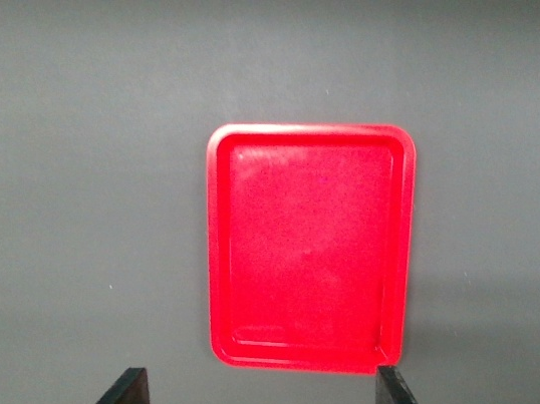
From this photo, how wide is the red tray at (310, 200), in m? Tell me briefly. My estimate is 0.266 meters.
